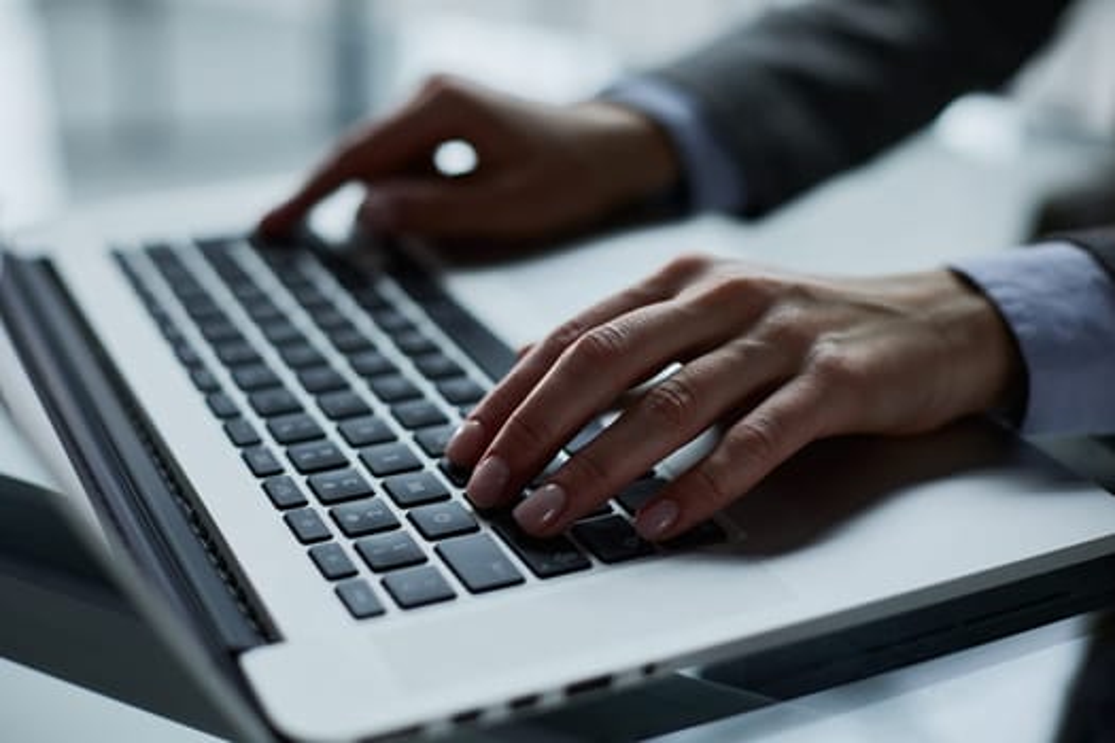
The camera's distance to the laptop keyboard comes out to 69 cm.
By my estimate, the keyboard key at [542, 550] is 62 cm from the camera.
